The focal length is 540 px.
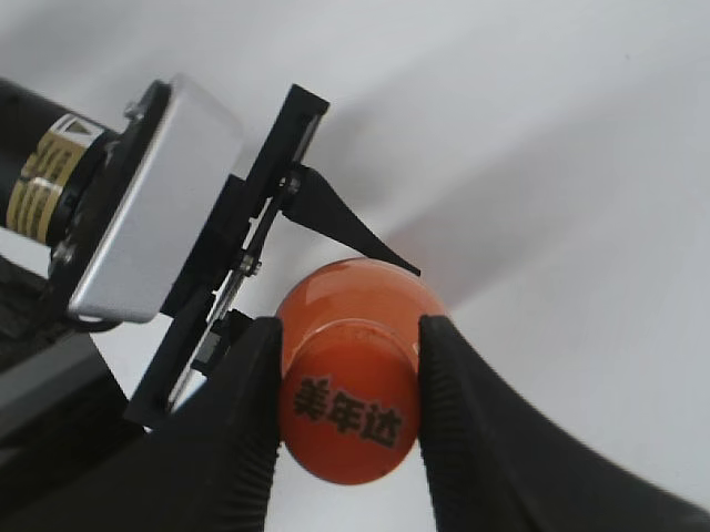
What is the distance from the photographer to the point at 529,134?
35.5cm

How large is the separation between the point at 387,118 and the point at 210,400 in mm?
300

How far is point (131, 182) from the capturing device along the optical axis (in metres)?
0.15

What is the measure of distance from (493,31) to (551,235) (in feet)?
0.46

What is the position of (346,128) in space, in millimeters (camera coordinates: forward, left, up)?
(363, 7, 78)

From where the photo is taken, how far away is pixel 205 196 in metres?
0.16

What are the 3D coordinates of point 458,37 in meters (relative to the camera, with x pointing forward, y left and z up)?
(0.359, -0.066, 0.137)

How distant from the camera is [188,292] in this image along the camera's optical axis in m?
0.22

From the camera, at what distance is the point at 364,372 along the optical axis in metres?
0.11

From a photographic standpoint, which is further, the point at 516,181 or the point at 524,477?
the point at 516,181

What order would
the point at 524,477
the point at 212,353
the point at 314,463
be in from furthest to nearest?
the point at 212,353 → the point at 314,463 → the point at 524,477

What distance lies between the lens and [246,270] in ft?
0.72

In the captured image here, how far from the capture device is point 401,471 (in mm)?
353

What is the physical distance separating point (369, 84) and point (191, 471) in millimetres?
326

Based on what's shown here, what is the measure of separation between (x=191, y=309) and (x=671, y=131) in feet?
1.02

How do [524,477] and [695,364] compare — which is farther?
[695,364]

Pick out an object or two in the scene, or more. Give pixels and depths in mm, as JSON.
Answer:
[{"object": "cap", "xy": [352, 417], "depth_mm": 110}]

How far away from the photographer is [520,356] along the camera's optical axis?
351mm
